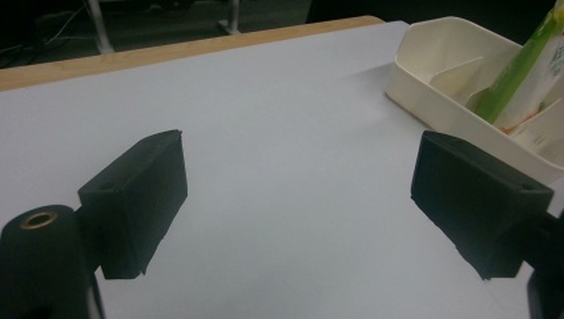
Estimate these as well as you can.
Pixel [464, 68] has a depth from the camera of 38 centimetres.
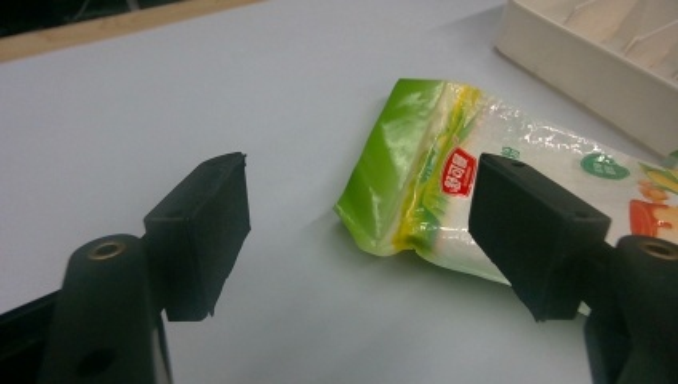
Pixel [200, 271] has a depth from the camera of 8 centimetres.
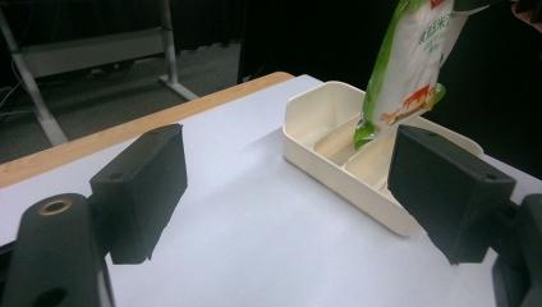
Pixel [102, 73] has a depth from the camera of 194 centimetres.
